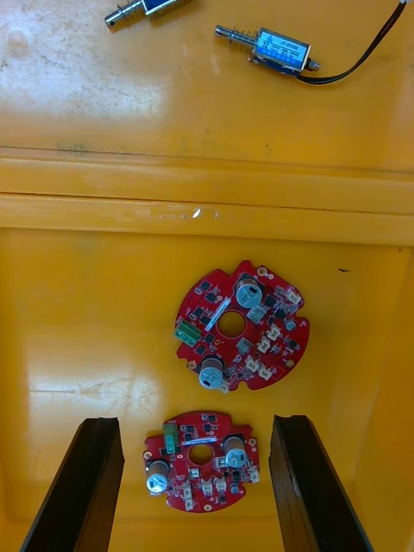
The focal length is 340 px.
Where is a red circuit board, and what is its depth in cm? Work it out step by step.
Position in the image: (181, 474)
Endpoints: (145, 462), (258, 462)
Size in pixels = 258 − 145 = 113 px
True size ≈ 9.1 cm
Distance from the camera = focal length × true size / size in pixels = 340 × 9.1 / 113 = 27.4 cm
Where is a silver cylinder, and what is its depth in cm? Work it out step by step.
Position in the image: (235, 451)
Endpoints: (224, 452), (245, 452)
Size in pixels = 245 − 224 = 21 px
True size ≈ 1.6 cm
Distance from the camera = focal length × true size / size in pixels = 340 × 1.6 / 21 = 25.9 cm
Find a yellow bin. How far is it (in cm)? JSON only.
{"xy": [112, 183], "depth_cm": 15.0}
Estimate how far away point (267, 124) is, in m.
0.205
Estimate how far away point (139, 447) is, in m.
0.273
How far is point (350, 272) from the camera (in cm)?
23.7
